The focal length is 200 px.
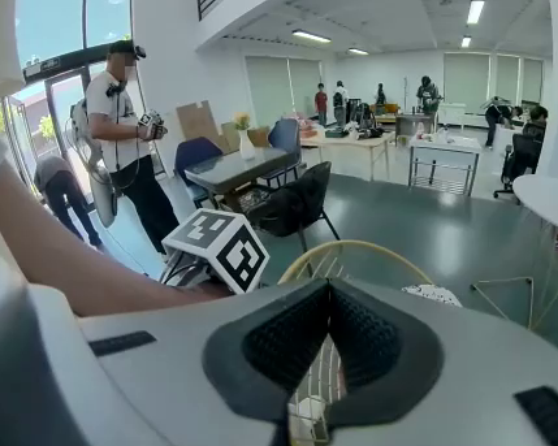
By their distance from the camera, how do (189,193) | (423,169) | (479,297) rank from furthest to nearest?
1. (423,169)
2. (189,193)
3. (479,297)

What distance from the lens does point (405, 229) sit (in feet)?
4.366

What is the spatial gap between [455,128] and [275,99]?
579.8 centimetres

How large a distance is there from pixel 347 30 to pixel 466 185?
4.451m

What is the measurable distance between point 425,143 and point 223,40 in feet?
15.096

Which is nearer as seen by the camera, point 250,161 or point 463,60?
point 250,161

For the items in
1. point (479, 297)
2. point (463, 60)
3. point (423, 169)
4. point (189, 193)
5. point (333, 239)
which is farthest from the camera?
point (463, 60)

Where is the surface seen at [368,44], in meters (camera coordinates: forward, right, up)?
(3.752, 2.303, 5.068)

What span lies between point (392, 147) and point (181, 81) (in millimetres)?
4694

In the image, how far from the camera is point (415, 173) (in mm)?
1992

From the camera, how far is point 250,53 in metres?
3.762

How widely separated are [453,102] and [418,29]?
2.928m

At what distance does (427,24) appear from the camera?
187.3 cm

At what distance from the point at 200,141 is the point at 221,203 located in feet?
2.317

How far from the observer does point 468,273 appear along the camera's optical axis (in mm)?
860

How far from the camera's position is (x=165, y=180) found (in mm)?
3867

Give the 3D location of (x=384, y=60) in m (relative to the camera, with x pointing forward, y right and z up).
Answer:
(4.148, 3.037, 5.015)

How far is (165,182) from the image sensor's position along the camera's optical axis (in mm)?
3715

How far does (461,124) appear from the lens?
3.877 metres

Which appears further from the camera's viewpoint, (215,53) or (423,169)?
(215,53)

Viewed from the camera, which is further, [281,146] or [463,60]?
[463,60]

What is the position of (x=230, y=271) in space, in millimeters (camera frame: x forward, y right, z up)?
(199, -47, -47)

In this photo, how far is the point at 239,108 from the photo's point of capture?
4248 mm
